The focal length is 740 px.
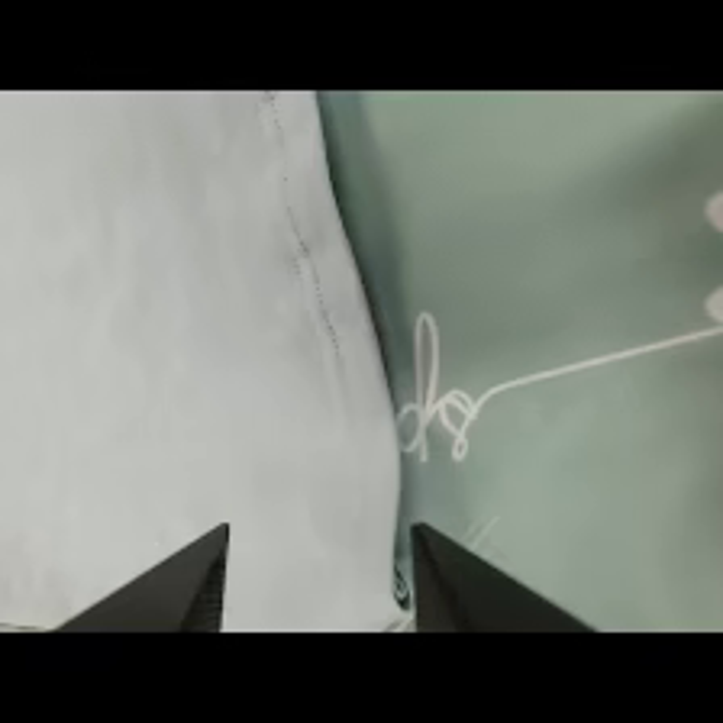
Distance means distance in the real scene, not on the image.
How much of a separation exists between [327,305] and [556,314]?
0.074 m

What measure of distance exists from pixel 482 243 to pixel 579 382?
47mm

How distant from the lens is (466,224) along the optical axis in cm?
20.7

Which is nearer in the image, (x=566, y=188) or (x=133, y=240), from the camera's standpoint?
(x=566, y=188)

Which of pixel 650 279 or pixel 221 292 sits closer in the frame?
pixel 650 279

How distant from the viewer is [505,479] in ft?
0.745

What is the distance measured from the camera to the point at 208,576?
0.544 ft

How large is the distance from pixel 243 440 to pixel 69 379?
3.79 inches

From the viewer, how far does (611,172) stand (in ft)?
0.601

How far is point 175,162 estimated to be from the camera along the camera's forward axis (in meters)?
0.255

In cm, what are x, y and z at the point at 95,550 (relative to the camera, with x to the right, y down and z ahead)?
(-10.7, 7.3, 36.1)

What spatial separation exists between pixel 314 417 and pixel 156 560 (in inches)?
4.91

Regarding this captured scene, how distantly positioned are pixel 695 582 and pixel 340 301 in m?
0.131

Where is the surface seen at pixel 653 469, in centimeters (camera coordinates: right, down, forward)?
(9.3, 1.9, 20.2)

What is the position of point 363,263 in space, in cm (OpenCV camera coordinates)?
(1.5, -4.3, 22.9)

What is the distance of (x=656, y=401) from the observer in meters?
0.196

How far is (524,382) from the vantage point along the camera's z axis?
213 millimetres

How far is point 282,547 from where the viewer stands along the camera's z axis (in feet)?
0.949

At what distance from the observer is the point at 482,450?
228 mm

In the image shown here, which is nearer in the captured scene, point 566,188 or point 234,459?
point 566,188

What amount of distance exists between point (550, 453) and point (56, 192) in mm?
211
